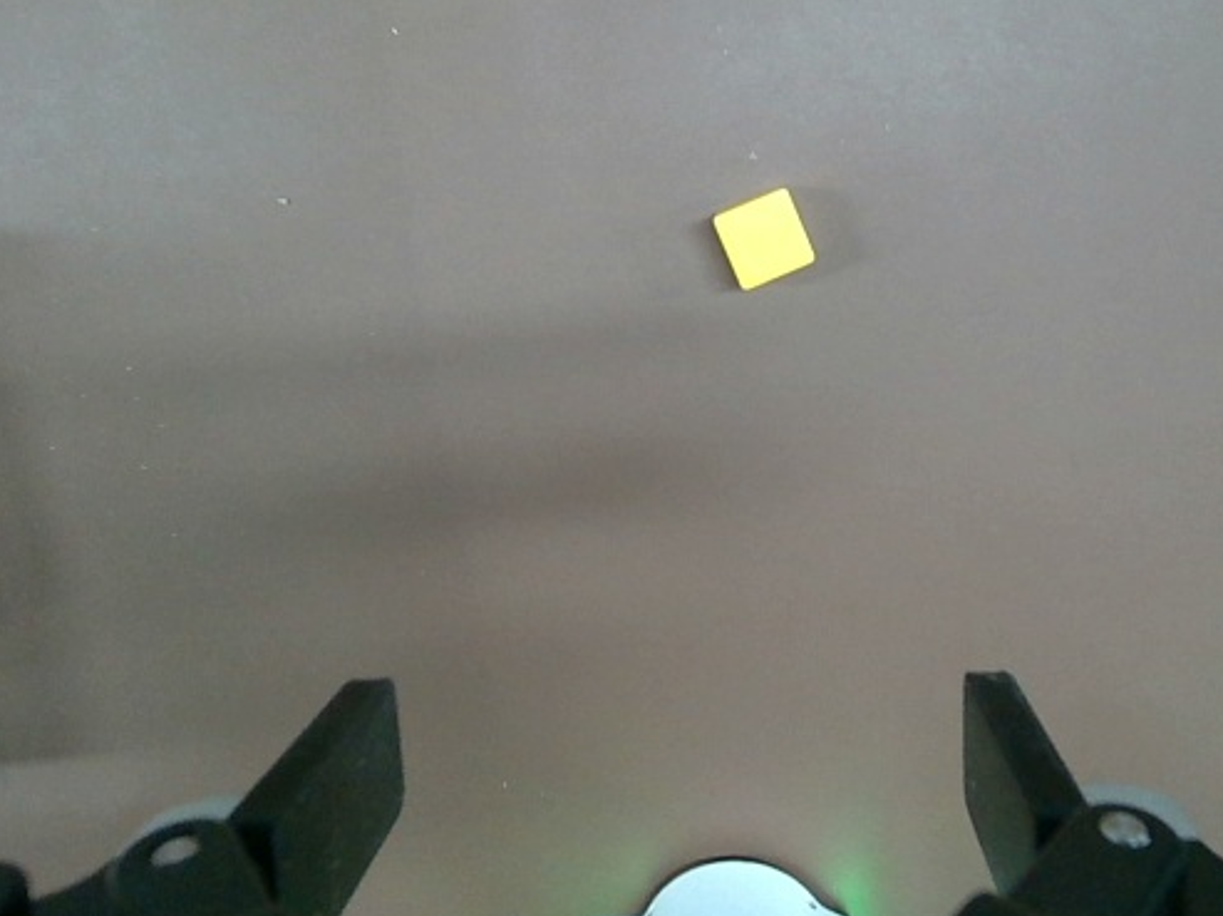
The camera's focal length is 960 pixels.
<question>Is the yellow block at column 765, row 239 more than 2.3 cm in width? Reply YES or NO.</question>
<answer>YES</answer>
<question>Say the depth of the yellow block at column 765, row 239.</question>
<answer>610 mm</answer>
